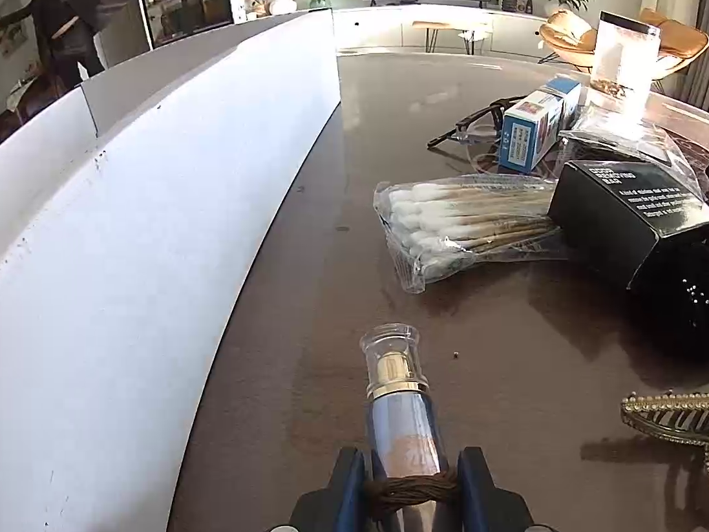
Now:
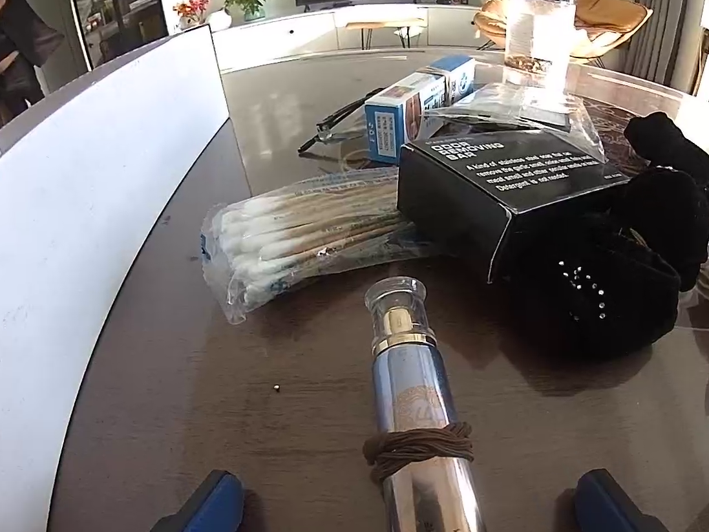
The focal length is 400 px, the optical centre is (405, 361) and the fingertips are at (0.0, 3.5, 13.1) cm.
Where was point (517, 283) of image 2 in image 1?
[646, 292]
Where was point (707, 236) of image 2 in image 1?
out of view
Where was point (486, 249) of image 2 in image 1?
[627, 261]
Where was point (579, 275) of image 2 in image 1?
[695, 292]
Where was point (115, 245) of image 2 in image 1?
[252, 205]
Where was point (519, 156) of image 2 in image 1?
[648, 187]
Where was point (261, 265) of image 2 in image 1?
[444, 244]
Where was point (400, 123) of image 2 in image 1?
[534, 137]
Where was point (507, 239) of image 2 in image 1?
[650, 256]
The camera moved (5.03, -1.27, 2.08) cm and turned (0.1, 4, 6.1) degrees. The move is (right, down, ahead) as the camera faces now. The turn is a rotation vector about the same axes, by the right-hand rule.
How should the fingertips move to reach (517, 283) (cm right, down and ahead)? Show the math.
In image 1: (646, 292)
Lens distortion: too large to triangulate
Depth by eye: about 13.2 cm
Right of the camera: about 3.8 cm
Down from the camera: about -2.7 cm
Offset = (right, down, depth) - fingertips = (3.8, -2.7, 13.2) - (0.0, 3.5, 13.1) = (3.8, -6.2, 0.1) cm
Would the fingertips close on that exact spot? no
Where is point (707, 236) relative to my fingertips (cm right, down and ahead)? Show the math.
In image 1: out of view, so can't triangulate
Depth by eye: about 12.0 cm
Right of the camera: about 12.0 cm
Down from the camera: about -5.0 cm
Offset = (right, down, depth) - fingertips = (12.0, -5.0, 12.0) - (0.0, 3.5, 13.1) = (12.0, -8.5, -1.1) cm
Would the fingertips close on that exact spot? no
